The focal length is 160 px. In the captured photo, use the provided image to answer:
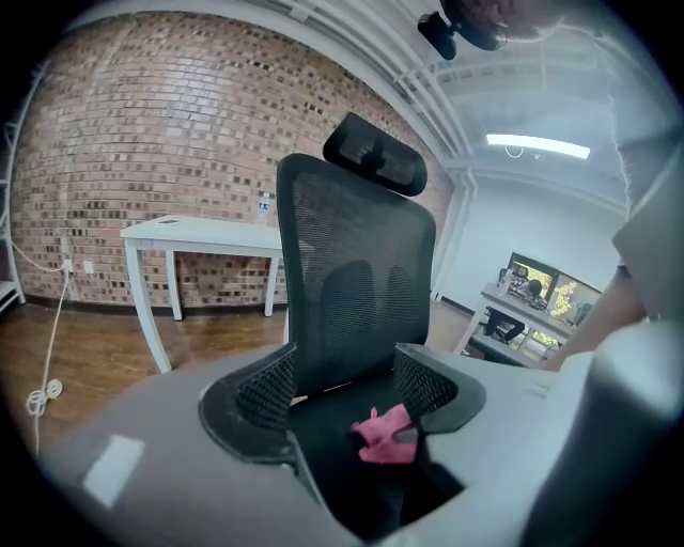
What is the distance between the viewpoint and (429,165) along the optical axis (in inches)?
77.36

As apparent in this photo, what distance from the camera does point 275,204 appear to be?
3.504 ft

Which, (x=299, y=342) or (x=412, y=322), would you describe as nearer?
(x=299, y=342)

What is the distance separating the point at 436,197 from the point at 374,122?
1.698 meters

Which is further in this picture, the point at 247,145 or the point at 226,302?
the point at 226,302

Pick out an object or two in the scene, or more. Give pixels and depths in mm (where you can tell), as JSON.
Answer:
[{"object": "backrest", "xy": [358, 279], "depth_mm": 346}, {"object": "cloth", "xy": [384, 436]}]

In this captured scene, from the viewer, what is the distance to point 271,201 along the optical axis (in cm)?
104.4

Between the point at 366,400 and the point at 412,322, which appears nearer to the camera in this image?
the point at 366,400

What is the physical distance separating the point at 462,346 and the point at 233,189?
73.77 inches

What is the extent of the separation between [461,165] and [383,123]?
1.562m

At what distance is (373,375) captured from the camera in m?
0.409

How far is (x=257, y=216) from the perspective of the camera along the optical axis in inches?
40.29

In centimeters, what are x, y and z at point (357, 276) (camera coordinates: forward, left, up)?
(34.5, -2.9, -1.9)

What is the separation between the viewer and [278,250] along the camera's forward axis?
0.645 m

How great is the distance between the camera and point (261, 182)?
95.4cm

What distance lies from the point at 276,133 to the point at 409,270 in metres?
1.222

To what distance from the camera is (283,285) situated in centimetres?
129.8

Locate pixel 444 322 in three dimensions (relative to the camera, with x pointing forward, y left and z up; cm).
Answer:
(188.1, -133.0, -72.7)
